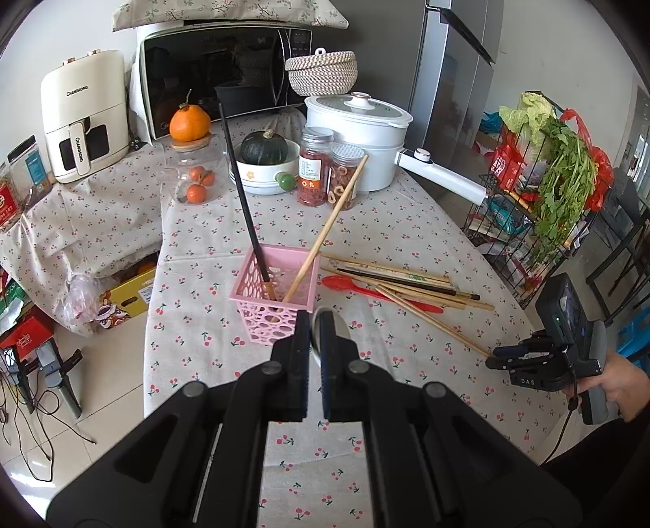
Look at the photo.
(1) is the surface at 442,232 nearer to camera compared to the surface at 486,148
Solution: yes
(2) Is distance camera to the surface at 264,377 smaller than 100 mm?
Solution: yes
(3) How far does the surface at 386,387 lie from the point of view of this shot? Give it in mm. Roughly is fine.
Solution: 67 mm
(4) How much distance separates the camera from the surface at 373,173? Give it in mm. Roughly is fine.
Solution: 481 mm
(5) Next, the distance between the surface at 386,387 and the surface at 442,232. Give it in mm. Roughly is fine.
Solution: 475 mm
